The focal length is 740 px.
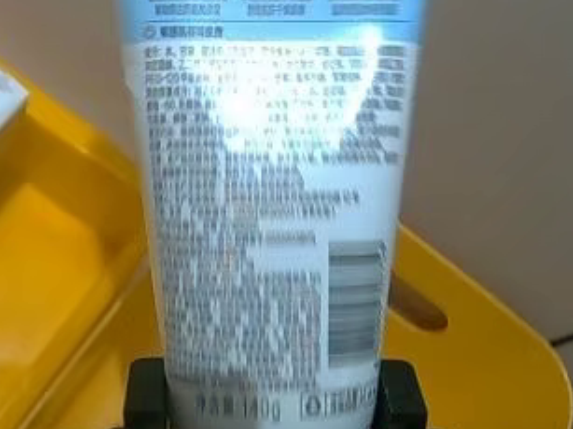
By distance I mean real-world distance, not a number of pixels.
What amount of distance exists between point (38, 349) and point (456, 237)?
0.219 meters

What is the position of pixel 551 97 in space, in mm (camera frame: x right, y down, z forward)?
(94, -41, 270)

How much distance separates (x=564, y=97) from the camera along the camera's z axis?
268 mm

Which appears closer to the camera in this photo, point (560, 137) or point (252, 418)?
point (252, 418)

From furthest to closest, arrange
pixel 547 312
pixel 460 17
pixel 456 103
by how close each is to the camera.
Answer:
pixel 547 312 > pixel 456 103 > pixel 460 17

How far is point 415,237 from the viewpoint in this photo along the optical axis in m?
0.359

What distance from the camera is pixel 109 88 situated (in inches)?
15.43

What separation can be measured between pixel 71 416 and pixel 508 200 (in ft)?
0.780

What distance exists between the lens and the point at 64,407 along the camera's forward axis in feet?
1.200

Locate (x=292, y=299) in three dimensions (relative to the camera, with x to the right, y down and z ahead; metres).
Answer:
(0.001, 0.017, 0.148)

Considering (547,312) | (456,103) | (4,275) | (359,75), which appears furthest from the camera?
(4,275)

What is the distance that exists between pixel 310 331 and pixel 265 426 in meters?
0.022

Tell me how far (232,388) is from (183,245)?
31mm

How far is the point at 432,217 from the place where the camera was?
0.348 meters

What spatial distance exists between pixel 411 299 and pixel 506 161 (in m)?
0.118

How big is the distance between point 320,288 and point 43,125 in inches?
9.80

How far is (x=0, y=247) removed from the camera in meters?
0.388

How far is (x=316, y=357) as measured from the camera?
0.150 meters

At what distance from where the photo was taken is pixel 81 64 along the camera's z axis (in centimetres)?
38.9

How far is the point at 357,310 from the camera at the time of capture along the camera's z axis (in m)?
0.152

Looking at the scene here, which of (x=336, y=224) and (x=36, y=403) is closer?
(x=336, y=224)

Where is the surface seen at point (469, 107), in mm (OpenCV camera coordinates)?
(70, -41, 291)
